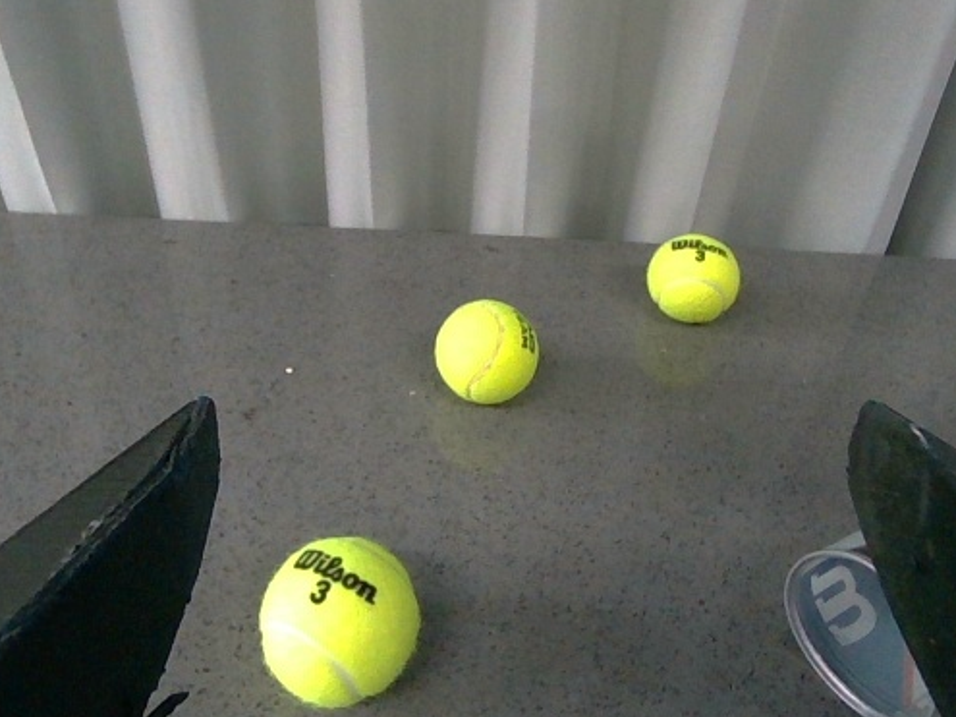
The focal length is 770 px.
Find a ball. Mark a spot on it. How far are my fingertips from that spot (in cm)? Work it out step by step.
Where the fingertips would meet: at (524, 432), depth ≈ 10.2 cm
Ball: at (338, 607), depth ≈ 30.8 cm
Forward = object depth − fingertip depth = 30.8 − 10.2 = 20.6 cm
Right of the fingertips ≈ -5.6 cm
Down from the fingertips ≈ 11.4 cm
Straight-line distance = √(forward² + right² + down²) = √(20.6² + (-5.6)² + 11.4²) = 24.2 cm
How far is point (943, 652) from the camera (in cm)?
8.3
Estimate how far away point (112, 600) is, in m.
0.07
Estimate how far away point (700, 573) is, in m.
0.40
